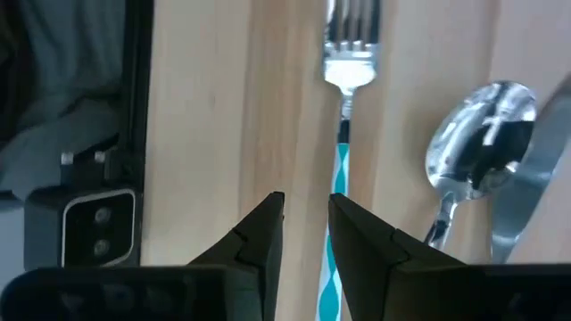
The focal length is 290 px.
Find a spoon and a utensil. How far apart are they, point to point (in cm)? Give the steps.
Spoon: pixel (483, 135), depth: about 12.6 cm
Utensil: pixel (516, 199), depth: about 13.7 cm
Offset across the image: about 3.8 cm
Depth offset = 13.7 - 12.6 = 1.1 cm
Distance = sqrt(offset across the image^2 + depth offset^2) = sqrt(3.8^2 + 1.1^2) = 4.0 cm
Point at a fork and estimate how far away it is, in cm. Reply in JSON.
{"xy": [351, 45], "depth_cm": 14.8}
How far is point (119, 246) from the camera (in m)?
0.166
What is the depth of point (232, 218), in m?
0.174
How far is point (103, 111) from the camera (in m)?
0.188
